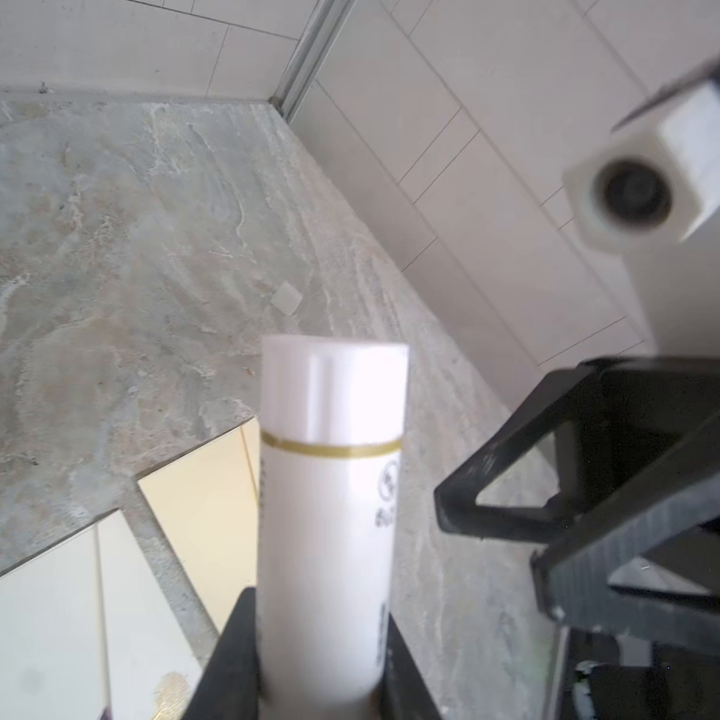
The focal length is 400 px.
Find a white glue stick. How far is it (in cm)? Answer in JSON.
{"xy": [332, 401], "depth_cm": 6.1}
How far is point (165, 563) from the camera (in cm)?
26.1
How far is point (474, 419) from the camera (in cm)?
54.4
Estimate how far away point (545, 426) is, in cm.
14.8
